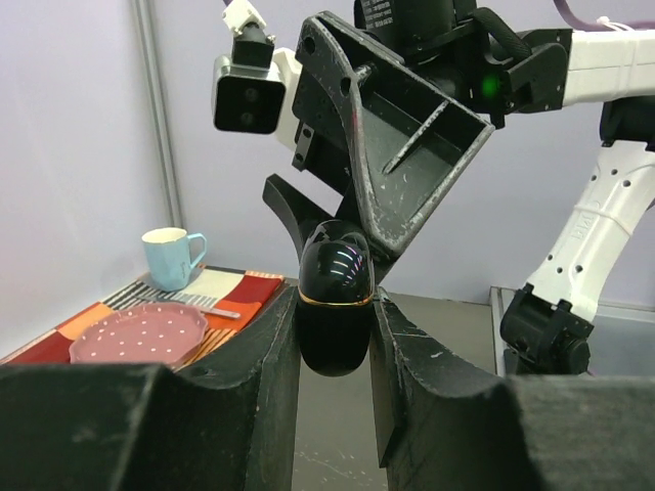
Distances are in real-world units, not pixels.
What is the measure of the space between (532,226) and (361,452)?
51.7 centimetres

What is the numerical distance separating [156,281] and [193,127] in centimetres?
34.4

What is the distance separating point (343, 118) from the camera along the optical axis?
17.7 cm

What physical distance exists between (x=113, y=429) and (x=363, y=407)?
0.520m

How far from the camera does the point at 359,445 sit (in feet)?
1.491

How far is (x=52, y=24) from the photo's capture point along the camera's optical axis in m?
0.651

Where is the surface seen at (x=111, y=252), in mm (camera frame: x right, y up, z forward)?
(-456, -12, 816)

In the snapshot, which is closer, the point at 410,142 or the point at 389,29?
the point at 410,142

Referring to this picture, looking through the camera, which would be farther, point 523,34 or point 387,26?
point 523,34

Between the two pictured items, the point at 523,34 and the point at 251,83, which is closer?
the point at 251,83

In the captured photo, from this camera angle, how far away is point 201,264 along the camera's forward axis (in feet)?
2.929

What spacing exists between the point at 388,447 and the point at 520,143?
2.356ft

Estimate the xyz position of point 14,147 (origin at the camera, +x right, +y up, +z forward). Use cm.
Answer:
(-49.7, 15.4, 61.8)

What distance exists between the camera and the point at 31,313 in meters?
0.667

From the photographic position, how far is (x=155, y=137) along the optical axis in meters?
0.890

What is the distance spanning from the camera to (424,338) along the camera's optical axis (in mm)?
98

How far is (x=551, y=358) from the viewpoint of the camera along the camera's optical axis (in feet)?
1.410
